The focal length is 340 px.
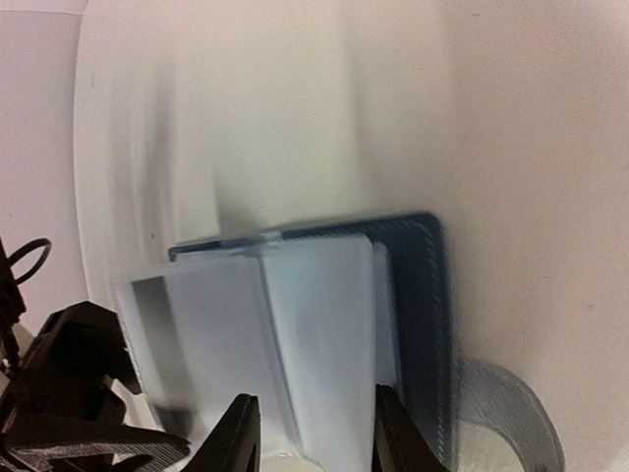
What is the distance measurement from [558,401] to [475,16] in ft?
0.332

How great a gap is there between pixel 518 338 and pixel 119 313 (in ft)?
0.431

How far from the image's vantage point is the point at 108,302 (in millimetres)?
350

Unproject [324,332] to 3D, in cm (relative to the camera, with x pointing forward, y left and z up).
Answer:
(11.3, -0.6, -3.3)

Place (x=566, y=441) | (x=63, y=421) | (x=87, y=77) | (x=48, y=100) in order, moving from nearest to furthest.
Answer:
1. (x=566, y=441)
2. (x=63, y=421)
3. (x=87, y=77)
4. (x=48, y=100)

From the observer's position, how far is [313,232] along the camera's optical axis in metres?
0.114

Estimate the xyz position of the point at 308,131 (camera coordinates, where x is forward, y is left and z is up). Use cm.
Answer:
(10.9, 0.0, 3.5)

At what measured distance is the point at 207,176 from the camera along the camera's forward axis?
0.155 meters

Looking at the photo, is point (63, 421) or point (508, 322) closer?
point (508, 322)

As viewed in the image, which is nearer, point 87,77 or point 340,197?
point 340,197

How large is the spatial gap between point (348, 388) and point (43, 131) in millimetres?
577

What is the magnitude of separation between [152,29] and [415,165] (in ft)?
0.698

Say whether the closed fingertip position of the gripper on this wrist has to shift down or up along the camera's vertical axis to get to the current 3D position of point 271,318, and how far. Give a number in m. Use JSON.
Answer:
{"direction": "up", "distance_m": 0.019}

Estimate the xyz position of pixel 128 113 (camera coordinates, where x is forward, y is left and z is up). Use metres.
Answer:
(0.228, 0.140, 0.096)

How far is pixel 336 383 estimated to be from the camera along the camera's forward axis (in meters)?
0.112

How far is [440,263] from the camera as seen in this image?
0.084 meters

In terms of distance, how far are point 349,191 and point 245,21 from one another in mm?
90

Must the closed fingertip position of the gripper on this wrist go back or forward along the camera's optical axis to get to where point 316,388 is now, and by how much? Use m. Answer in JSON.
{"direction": "forward", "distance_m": 0.027}

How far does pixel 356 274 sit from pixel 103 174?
0.302 m

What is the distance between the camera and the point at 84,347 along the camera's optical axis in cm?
15.8

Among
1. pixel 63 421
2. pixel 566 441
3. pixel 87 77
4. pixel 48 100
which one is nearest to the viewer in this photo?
pixel 566 441

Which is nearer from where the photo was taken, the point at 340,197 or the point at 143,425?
the point at 340,197

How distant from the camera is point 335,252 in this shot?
10.6cm

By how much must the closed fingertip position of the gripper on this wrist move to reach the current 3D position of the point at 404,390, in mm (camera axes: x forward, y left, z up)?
(2, -31, 4)

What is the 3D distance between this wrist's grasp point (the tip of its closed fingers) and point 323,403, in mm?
29

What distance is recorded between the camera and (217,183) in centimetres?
14.9

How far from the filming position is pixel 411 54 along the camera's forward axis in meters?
0.080
